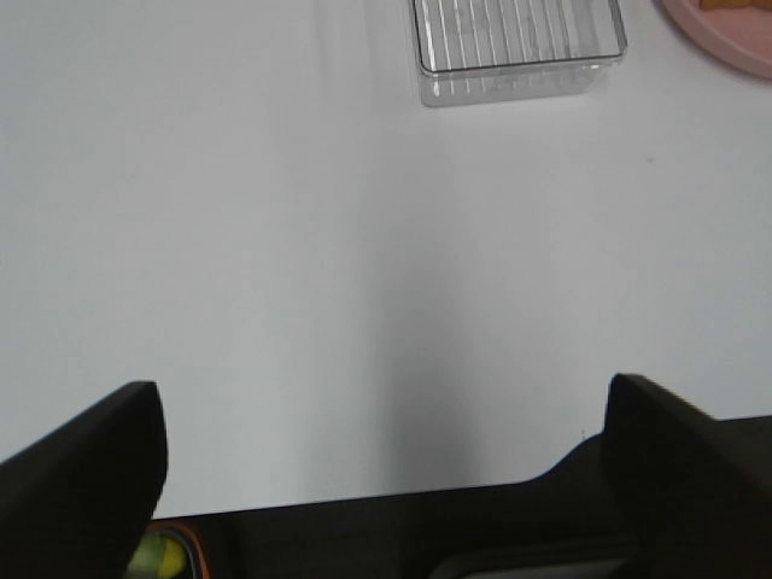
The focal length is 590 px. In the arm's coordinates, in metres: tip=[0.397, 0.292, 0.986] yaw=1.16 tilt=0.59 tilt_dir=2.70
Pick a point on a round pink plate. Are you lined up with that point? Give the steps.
Round pink plate: pixel (736, 35)
Where the gripper would land: (366, 407)
Offset right in the picture ≈ 0.261 m
Offset up in the picture ≈ 0.262 m
Picture right, in the arm's axes = (cos(yaw), sin(yaw)) = (cos(1.16), sin(1.16)) = (0.399, 0.917)
Picture up, in the arm's axes = (-sin(yaw), cos(yaw)) = (-0.917, 0.399)
Move = offset right · picture right + offset up · picture up = 0.261 · (0.399, 0.917) + 0.262 · (-0.917, 0.399) = (-0.136, 0.344) m
Goal = tip + move = (0.397, 0.292) + (-0.136, 0.344) = (0.261, 0.636) m
Length of the move = √((-0.136)² + 0.344²) = 0.370 m
Lined up (within 0.02 m)? 0.370 ≥ 0.02, so no
